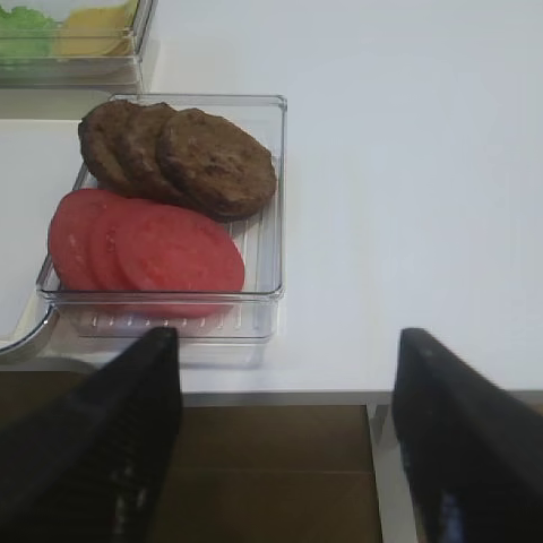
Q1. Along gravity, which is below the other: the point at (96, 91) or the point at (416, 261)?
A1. point at (416, 261)

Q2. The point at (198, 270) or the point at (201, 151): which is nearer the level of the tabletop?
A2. point at (198, 270)

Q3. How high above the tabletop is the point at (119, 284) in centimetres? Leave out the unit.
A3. 4.2

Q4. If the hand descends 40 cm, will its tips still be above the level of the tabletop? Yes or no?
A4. No

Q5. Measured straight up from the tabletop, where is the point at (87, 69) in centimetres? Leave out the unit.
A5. 3.6

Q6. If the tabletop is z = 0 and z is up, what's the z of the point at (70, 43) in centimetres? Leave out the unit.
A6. 4.2

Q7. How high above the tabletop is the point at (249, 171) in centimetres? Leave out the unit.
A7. 2.7

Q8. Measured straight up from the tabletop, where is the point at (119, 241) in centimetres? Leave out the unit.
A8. 4.7

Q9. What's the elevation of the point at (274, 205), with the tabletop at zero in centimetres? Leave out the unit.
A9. 0.0

